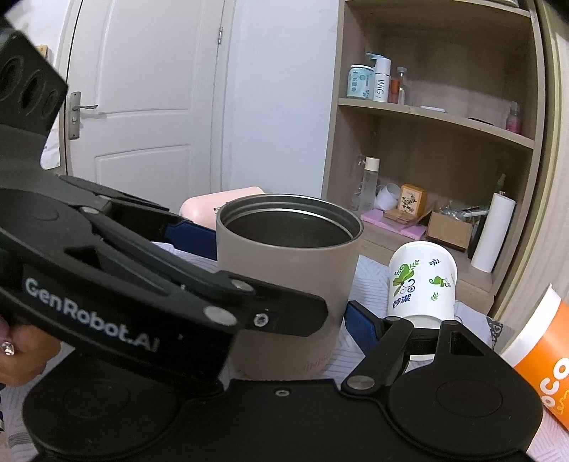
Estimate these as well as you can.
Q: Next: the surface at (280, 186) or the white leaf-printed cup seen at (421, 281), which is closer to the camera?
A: the white leaf-printed cup seen at (421, 281)
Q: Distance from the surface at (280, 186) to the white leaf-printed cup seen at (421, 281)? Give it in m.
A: 1.117 m
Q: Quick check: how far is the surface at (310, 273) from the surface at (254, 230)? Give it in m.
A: 0.050 m
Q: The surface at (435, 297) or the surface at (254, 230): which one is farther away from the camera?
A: the surface at (435, 297)
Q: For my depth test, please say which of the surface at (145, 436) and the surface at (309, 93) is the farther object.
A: the surface at (309, 93)
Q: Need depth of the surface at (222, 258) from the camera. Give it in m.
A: 0.113 m
